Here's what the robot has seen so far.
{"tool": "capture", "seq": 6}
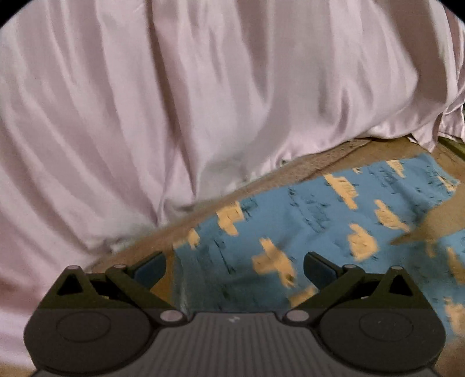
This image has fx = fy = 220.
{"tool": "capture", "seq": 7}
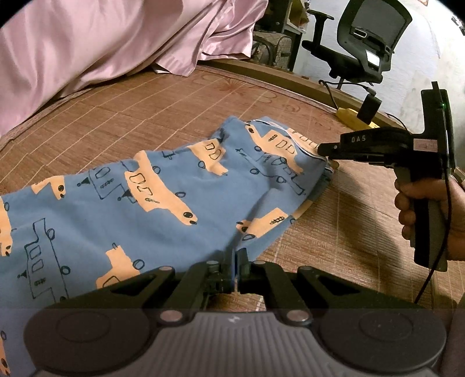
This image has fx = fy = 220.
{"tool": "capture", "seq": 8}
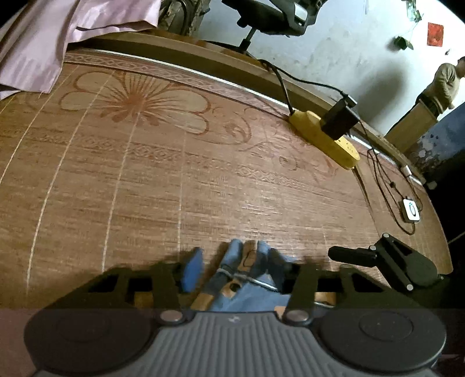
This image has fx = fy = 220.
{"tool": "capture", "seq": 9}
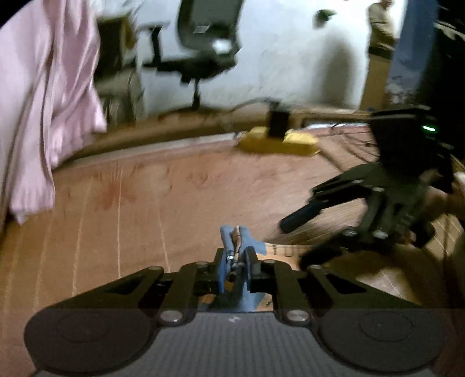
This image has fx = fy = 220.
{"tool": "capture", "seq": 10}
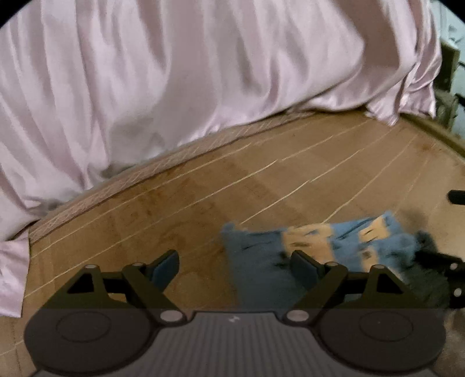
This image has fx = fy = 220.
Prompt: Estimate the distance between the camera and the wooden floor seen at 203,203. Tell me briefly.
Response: Roughly 26.6 cm.

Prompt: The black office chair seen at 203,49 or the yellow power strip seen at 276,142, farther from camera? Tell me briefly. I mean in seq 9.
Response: I'd go with the black office chair.

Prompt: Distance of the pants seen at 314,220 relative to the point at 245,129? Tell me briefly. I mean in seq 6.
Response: Estimated: 15.0 cm.

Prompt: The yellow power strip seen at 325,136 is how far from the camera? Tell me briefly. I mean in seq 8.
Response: Roughly 33.6 cm from the viewpoint.

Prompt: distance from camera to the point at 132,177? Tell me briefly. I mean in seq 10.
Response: The depth is 30.7 cm.

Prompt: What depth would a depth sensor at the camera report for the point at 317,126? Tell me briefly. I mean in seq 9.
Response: The depth is 52.0 cm.

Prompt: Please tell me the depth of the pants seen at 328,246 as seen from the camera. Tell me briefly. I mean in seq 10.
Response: Maybe 18.8 cm.

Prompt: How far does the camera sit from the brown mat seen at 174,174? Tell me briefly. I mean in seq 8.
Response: That's 18.4 cm.

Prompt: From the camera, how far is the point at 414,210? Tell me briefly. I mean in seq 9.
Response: Close to 12.1 cm.

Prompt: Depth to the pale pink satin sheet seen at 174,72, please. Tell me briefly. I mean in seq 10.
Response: Estimated at 25.9 cm.

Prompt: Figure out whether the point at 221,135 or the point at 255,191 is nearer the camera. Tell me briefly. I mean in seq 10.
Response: The point at 255,191 is in front.

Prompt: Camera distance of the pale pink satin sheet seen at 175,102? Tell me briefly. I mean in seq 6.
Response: That's 21.3 cm.

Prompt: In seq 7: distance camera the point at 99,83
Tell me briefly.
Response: It's roughly 35.9 cm from the lens.

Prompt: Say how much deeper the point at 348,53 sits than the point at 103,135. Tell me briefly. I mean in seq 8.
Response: by 117.1 cm

